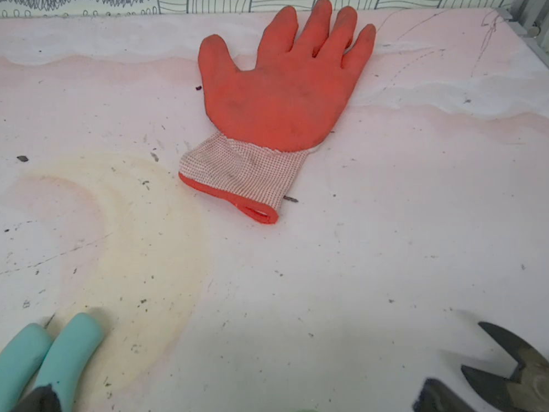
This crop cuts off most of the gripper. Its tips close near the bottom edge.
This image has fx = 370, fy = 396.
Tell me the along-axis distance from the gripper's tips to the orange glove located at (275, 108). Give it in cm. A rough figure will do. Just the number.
18
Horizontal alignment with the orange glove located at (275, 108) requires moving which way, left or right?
right
